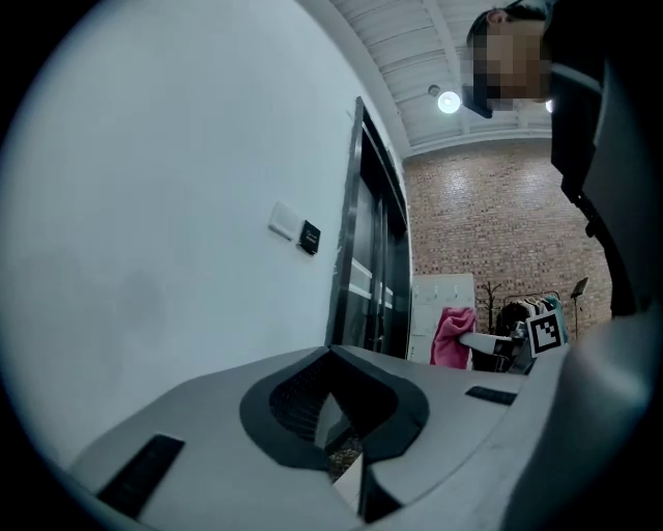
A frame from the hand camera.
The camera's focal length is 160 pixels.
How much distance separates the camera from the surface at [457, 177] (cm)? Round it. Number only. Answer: 279
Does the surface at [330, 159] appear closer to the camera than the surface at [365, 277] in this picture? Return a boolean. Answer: true
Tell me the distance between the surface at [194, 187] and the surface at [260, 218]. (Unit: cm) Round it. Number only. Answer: 17
